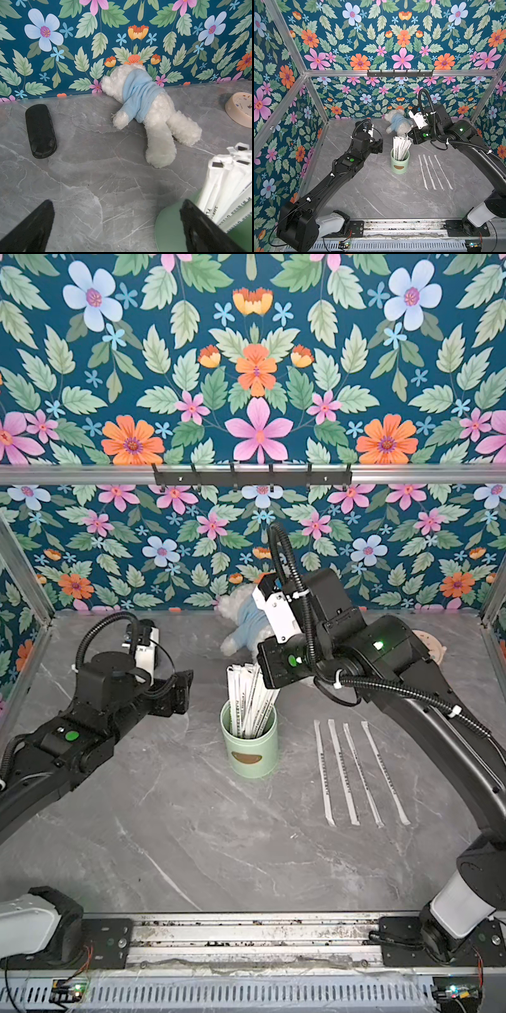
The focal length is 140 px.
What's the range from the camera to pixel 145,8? 36.9 centimeters
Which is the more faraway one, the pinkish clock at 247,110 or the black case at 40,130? The pinkish clock
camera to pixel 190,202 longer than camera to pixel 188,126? No
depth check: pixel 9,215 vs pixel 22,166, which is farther Pixel 22,166
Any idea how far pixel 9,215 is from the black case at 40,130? 17.7 centimeters
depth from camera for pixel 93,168 34.6 centimeters
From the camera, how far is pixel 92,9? 34.1 centimeters
